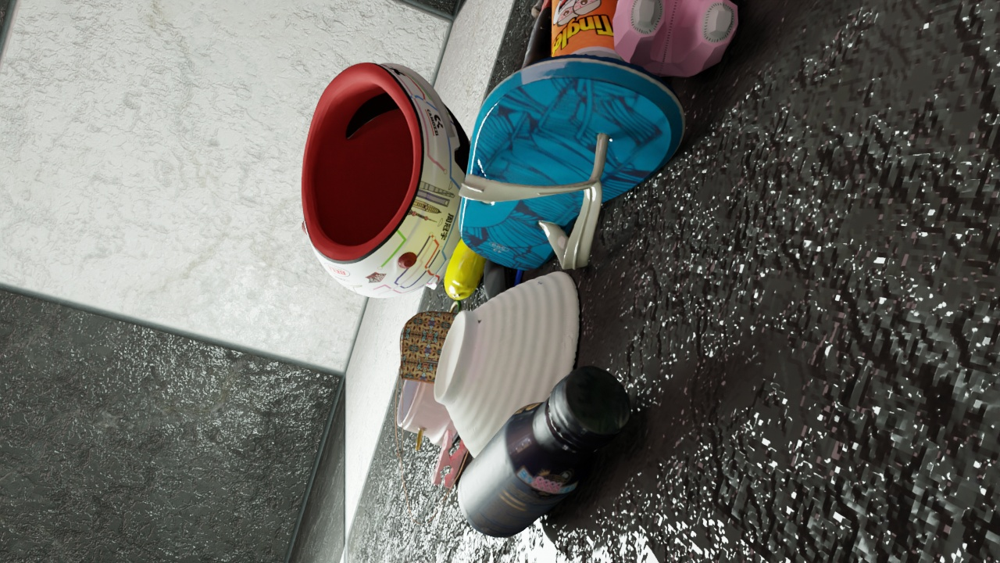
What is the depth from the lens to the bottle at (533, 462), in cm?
42.7
